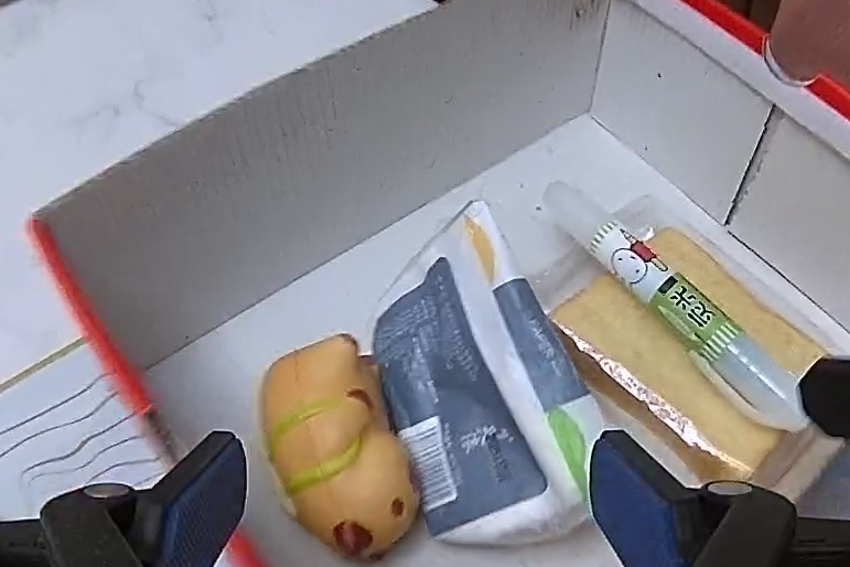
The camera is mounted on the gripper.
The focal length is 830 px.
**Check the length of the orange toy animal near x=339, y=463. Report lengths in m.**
Estimated 0.077 metres.

